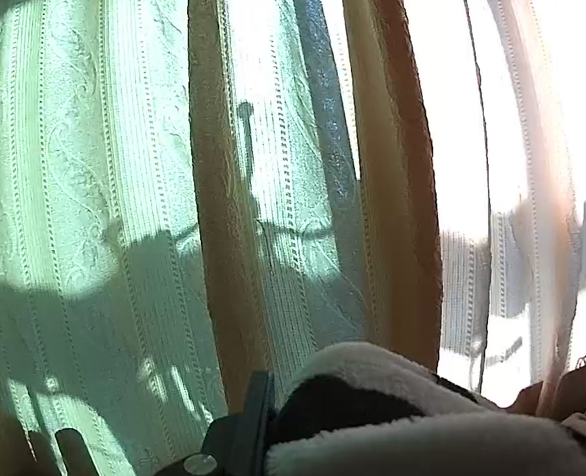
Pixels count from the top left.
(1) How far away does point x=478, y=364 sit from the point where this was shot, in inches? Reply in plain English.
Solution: It's roughly 21.5 in from the lens.
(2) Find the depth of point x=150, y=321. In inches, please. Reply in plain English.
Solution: About 21.2 in.
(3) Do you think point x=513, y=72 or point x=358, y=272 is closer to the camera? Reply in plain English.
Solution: Point x=358, y=272, I think.
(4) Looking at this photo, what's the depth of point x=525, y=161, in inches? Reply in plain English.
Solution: 23.9 in.
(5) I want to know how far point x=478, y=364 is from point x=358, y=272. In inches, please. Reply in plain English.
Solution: Somewhere around 9.3 in.
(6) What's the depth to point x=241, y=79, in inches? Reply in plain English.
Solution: Somewhere near 19.7 in.
